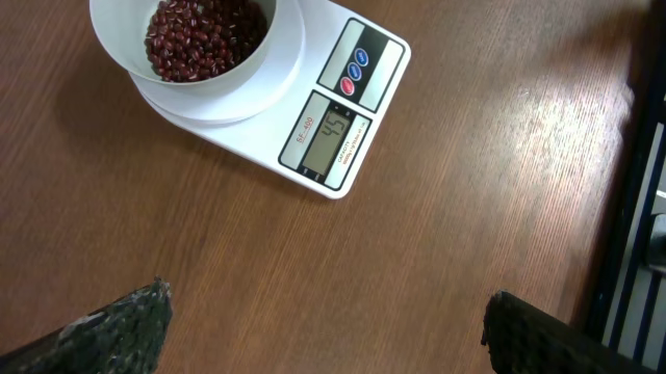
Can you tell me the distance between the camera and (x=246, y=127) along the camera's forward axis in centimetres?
26.9

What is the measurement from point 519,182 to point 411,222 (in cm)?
10.4

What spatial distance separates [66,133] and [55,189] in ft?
0.160

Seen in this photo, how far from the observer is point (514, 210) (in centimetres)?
29.2

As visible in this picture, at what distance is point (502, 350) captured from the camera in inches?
3.57

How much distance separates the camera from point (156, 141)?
0.289 meters

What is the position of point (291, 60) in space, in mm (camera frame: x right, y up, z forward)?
(-33, 101, 267)

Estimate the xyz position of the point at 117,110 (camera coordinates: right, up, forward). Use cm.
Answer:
(-18.9, 6.7, 29.2)

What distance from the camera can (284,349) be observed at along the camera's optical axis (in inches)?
10.59

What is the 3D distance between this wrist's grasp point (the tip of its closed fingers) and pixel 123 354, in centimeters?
5.1

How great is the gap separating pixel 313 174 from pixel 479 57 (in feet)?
0.625

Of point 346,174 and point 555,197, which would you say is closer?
point 346,174

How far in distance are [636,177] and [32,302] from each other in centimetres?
51.1

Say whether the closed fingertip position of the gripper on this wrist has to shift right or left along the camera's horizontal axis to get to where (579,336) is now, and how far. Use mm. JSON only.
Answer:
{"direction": "right", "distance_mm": 51}

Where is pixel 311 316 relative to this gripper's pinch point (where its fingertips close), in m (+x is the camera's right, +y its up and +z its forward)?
(-0.017, -0.071, 0.178)

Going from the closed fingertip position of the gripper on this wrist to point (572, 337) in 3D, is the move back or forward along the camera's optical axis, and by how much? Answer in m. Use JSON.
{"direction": "back", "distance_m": 0.027}

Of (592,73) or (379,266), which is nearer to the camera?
(379,266)

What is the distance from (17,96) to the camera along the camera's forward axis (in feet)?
0.954

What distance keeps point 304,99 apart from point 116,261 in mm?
203

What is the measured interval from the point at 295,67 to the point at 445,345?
0.256 m

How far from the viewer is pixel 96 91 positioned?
0.963 feet

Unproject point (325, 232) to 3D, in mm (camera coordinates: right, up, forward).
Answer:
(-7, -37, 283)

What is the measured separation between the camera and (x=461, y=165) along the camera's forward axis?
296mm

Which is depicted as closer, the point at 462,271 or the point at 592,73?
the point at 462,271

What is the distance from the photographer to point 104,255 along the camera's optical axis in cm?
27.4
